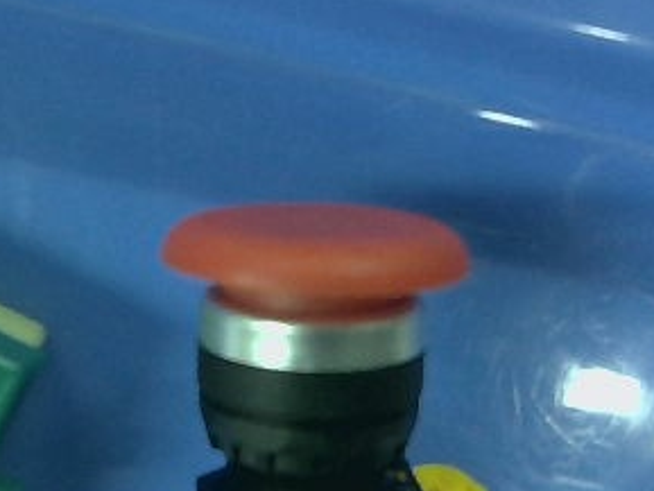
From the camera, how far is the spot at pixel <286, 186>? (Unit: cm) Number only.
17.9
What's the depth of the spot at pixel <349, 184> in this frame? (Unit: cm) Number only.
18.1
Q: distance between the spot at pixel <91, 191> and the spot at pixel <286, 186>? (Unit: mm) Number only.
33
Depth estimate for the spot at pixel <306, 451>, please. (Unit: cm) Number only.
13.2
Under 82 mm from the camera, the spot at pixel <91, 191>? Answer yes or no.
No.
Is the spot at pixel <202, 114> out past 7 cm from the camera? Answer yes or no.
Yes.
